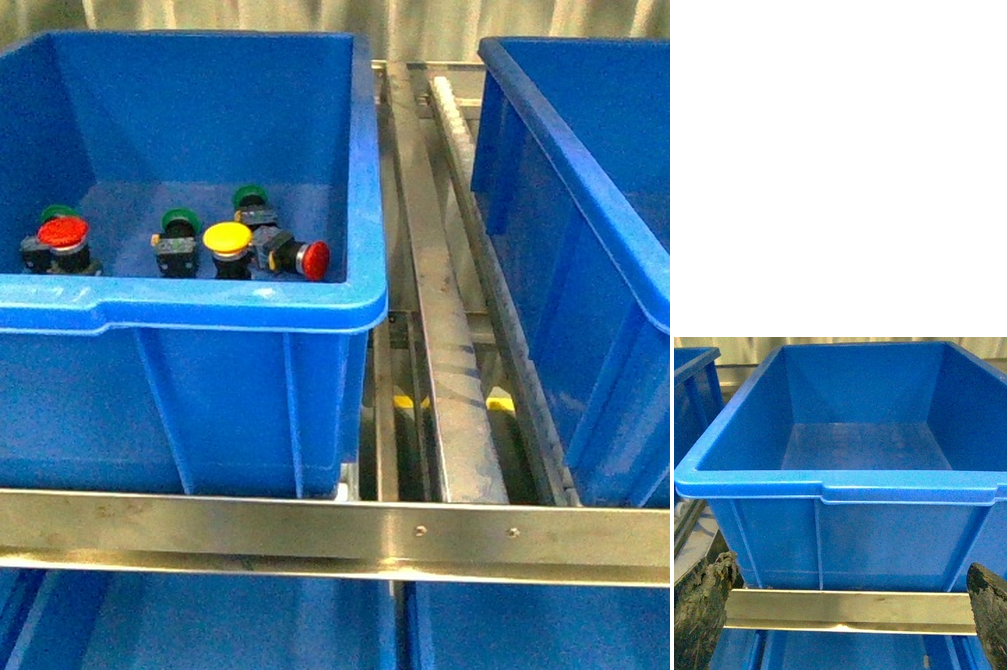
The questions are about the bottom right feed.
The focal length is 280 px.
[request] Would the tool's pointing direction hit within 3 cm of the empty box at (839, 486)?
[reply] yep
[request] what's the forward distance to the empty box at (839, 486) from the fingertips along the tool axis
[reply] 9.2 cm along the approach axis.
